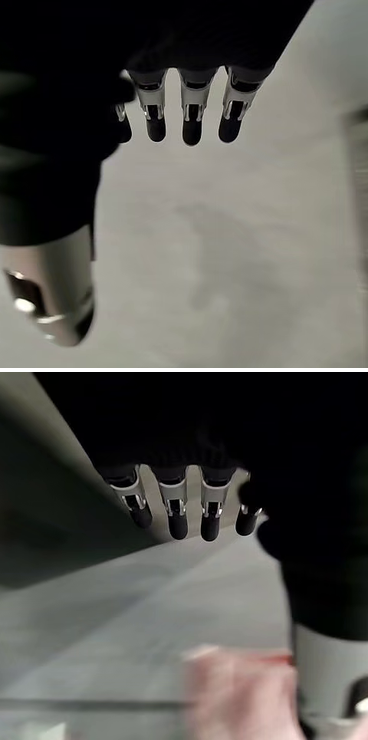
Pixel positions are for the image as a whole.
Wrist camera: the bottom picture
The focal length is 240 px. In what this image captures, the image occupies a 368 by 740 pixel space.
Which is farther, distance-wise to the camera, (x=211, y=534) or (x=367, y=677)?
(x=211, y=534)

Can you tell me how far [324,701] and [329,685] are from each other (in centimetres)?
1.1

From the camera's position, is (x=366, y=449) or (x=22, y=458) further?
(x=22, y=458)

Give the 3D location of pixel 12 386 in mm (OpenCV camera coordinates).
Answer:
(-88, -86, 132)

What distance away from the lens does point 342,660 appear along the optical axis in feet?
0.253

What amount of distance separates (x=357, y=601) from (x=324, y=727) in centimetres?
7.6

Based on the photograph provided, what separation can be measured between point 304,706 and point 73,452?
0.643 feet

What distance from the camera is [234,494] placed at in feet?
0.690

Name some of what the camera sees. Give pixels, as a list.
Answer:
- towel (232, 695)

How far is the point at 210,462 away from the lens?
85 millimetres

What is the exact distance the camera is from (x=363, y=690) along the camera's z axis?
0.268ft

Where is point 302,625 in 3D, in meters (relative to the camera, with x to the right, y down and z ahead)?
(0.041, 0.024, 0.080)

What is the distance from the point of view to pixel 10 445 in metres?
0.162

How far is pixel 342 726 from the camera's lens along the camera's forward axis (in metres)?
0.096

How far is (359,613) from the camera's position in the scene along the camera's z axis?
63 millimetres

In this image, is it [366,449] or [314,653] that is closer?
[366,449]

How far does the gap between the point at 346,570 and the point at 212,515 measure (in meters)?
0.107

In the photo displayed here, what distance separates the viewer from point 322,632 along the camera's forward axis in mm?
74
